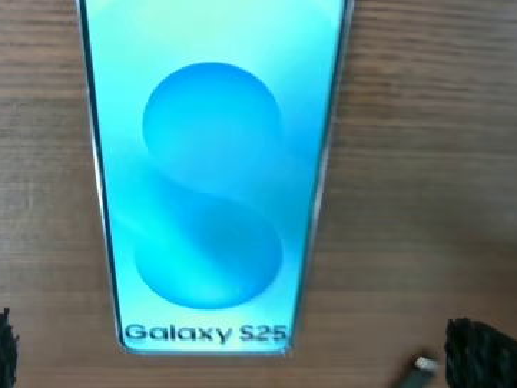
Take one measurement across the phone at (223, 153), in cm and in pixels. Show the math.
Actual span: about 7.2 cm
Edges: (93, 153), (325, 153)
Apparent span = 325 - 93 = 232 px
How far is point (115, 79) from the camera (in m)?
0.130
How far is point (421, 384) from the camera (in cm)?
22.1
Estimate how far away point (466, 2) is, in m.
0.132
